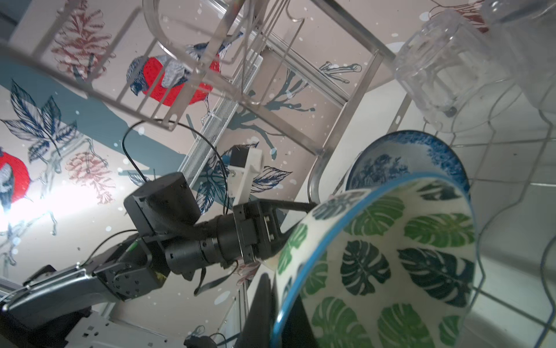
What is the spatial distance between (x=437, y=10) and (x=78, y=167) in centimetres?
98.5

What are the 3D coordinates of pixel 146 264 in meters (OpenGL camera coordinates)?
(-0.164, -0.109, -0.245)

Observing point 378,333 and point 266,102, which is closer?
point 378,333

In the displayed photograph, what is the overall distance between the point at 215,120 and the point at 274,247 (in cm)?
50.9

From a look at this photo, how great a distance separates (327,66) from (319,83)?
0.218 feet

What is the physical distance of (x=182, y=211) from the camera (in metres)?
0.24

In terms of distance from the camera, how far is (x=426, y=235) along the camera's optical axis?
0.376 feet

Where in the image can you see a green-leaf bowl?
[391,256]

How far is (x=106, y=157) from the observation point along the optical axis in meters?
0.62

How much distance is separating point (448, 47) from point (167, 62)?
66.5cm

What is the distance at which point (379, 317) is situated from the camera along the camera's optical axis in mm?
118

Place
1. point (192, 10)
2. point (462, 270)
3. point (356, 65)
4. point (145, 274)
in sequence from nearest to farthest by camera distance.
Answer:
point (462, 270) < point (145, 274) < point (356, 65) < point (192, 10)

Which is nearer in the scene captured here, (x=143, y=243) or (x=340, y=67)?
(x=143, y=243)

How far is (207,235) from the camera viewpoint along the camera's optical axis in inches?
9.84

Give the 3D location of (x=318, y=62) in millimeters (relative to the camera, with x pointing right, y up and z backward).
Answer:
(140, 345, -663)

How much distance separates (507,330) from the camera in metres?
0.15

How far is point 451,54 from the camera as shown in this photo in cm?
18.1

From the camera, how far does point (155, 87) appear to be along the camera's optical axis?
0.63 metres
